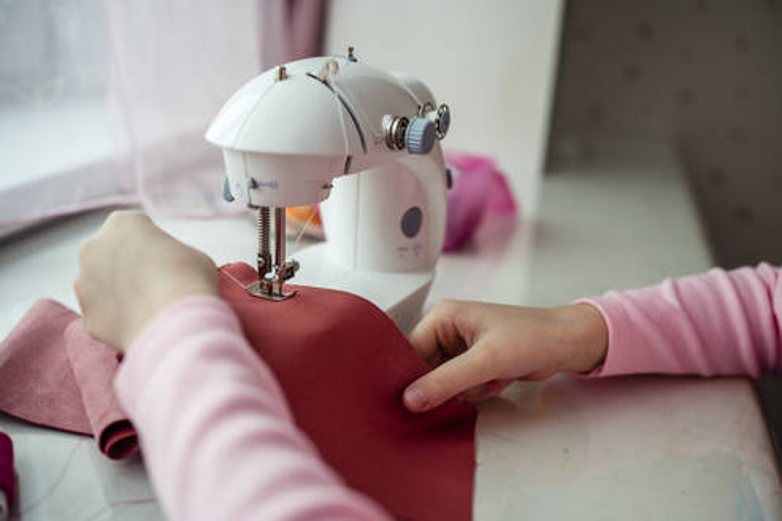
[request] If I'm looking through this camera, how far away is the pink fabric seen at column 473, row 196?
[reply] The z-distance from the camera to the pink fabric seen at column 473, row 196 is 34.2 inches.
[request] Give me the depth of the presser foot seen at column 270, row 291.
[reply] In camera coordinates, the presser foot seen at column 270, row 291 has a depth of 22.4 inches.
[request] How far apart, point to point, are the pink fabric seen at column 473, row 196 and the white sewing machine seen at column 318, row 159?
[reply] A straight line from the pink fabric seen at column 473, row 196 to the white sewing machine seen at column 318, row 159 would be 13.1 inches long.
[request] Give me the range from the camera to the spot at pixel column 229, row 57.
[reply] The distance between the lens and the spot at pixel column 229, row 57 is 37.3 inches.
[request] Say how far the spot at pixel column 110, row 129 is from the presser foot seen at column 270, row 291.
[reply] Straight-line distance, the spot at pixel column 110, row 129 to the presser foot seen at column 270, row 291: 13.2 inches.
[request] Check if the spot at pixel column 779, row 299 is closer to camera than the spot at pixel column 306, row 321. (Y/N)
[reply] N.
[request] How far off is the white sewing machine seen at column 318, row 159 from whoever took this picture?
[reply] The white sewing machine seen at column 318, row 159 sits 21.8 inches from the camera.
